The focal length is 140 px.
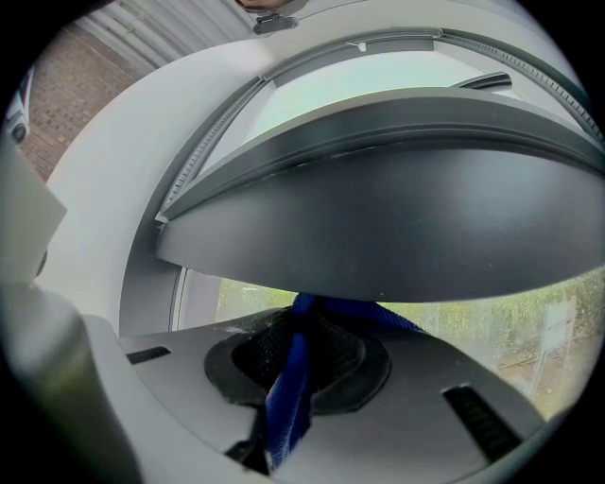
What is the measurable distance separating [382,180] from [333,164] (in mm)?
36

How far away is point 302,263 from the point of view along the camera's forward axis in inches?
3.74

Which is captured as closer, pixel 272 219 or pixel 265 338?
pixel 265 338

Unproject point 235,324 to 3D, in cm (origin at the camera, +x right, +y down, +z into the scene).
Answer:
(-3.7, 4.9, 6.7)

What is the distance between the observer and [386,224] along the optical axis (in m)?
0.08

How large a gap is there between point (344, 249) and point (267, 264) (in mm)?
57

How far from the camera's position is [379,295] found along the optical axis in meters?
0.07

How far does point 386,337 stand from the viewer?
5.3 centimetres

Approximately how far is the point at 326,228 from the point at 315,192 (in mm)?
27

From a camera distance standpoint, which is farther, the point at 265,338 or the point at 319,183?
the point at 319,183

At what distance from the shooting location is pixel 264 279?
10.4 centimetres

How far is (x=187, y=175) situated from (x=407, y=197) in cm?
36.1

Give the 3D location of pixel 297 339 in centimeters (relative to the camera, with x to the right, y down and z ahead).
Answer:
(-0.5, 8.1, 9.7)

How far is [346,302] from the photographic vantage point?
0.09 m

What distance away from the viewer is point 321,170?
0.10 meters

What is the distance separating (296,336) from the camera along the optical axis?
0.321ft

